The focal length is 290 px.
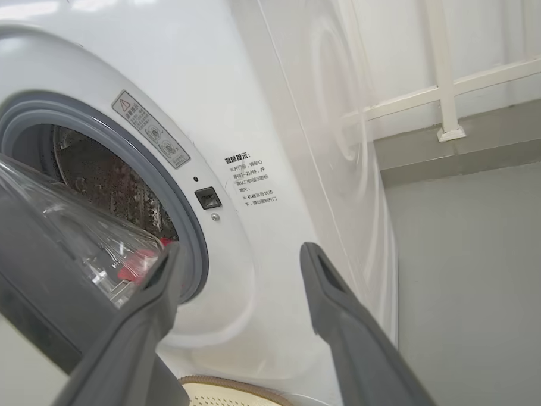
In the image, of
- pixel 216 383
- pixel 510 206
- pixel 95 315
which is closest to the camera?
pixel 95 315

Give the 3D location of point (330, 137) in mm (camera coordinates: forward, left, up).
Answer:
(316, -61, 69)

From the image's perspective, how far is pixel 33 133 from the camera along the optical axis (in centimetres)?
34.4

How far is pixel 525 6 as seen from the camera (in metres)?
0.730

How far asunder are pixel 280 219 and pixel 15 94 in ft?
0.996

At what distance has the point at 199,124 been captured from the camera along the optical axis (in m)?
0.212

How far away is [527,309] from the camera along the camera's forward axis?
20.23 inches

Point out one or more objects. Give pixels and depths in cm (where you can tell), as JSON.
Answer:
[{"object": "clothes", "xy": [138, 260]}, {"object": "low kerb", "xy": [488, 131], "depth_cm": 85.1}, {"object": "basket", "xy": [234, 399], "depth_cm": 46.1}, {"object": "white washing machine", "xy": [222, 78], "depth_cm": 18.7}]

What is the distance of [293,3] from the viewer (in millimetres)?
274

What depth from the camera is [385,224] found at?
0.589 m

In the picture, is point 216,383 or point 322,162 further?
point 216,383

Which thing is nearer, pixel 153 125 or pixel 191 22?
pixel 191 22

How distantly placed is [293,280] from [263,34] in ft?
0.683

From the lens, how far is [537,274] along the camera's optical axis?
0.556 metres

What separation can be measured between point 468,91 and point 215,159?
0.874 metres

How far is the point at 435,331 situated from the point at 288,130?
50.3cm

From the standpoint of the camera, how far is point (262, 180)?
226 mm

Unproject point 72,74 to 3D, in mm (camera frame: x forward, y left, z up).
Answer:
(232, 174, 115)
